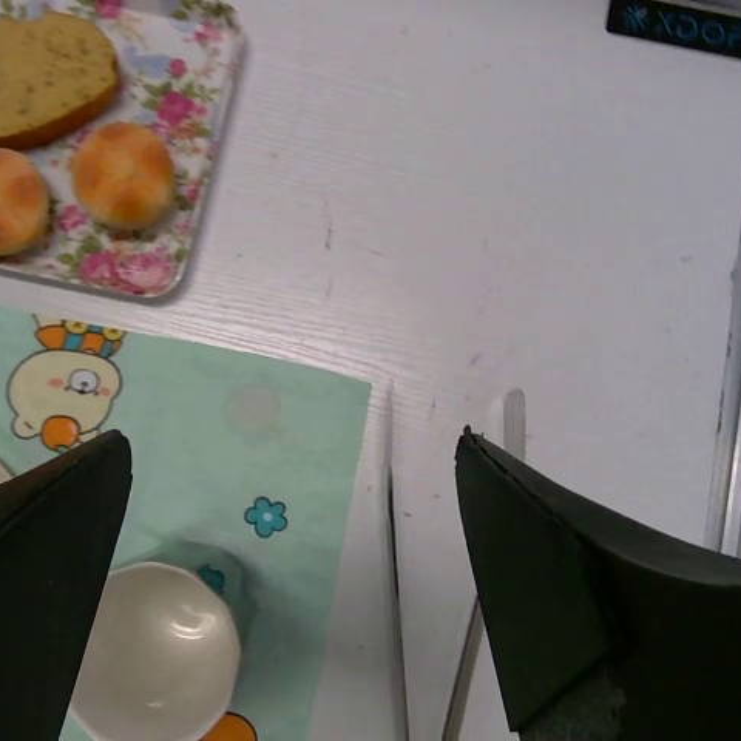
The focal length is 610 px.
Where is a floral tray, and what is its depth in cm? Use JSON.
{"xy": [179, 47], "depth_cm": 41.9}
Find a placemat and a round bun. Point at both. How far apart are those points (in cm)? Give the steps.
Placemat: at (247, 440), depth: about 38.9 cm
Round bun: at (121, 169), depth: about 36.8 cm
Difference across the image: about 18.4 cm
Depth difference = 38.9 - 36.8 = 2.1 cm
Distance = sqrt(difference across the image^2 + depth difference^2) = sqrt(18.4^2 + 2.1^2) = 18.5 cm
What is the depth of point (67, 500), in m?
0.111
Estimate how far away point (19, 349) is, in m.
0.393
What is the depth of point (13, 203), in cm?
36.9
